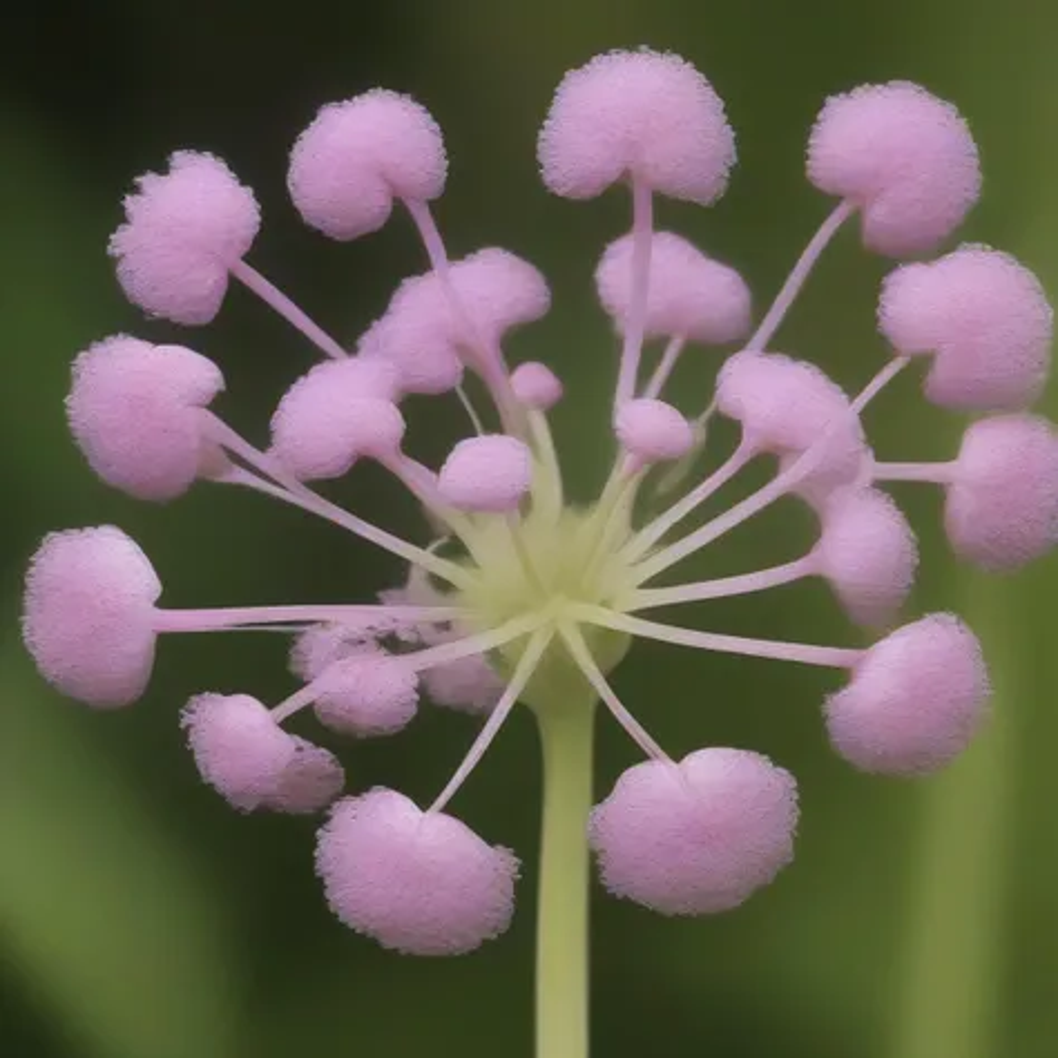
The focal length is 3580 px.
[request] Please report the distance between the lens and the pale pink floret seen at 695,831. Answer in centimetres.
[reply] 16.8 cm.
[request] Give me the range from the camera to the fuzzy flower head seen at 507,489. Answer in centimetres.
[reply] It's 17.0 cm away.
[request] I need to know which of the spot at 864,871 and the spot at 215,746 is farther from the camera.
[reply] Probably the spot at 864,871.
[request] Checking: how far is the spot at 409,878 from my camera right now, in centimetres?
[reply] The depth is 16.9 cm.
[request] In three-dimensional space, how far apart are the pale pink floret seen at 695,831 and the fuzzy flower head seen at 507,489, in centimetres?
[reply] Around 1.8 cm, point to point.
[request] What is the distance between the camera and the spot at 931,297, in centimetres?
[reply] About 17.8 cm.
